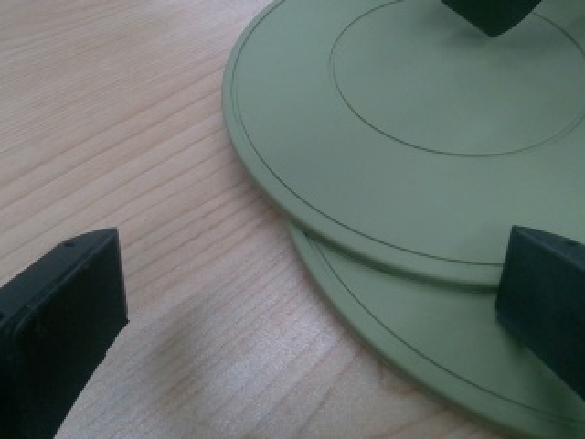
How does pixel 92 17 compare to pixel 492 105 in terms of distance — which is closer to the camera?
pixel 492 105

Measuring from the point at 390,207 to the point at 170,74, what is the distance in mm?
119

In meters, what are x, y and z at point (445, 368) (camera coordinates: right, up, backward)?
(0.036, -0.036, -0.097)

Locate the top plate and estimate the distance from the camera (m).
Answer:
(446, 138), 0.119 m

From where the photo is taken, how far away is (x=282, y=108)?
0.131m

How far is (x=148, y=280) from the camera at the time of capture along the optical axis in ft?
0.399

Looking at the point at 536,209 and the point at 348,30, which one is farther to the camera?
the point at 348,30

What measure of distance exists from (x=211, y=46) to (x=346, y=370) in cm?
14.8

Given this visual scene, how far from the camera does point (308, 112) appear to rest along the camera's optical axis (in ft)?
0.425

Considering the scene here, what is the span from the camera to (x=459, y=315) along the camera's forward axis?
0.092m

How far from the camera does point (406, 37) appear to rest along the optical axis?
0.498 feet

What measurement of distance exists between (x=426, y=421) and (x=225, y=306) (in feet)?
0.199

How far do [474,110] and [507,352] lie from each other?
74 mm

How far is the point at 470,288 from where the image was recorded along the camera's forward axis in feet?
0.308

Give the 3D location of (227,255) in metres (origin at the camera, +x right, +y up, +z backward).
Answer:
(-0.021, -0.011, -0.125)

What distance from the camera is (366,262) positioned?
0.110m

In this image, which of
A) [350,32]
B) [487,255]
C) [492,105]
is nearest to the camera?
[487,255]

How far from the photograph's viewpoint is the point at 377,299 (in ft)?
0.347
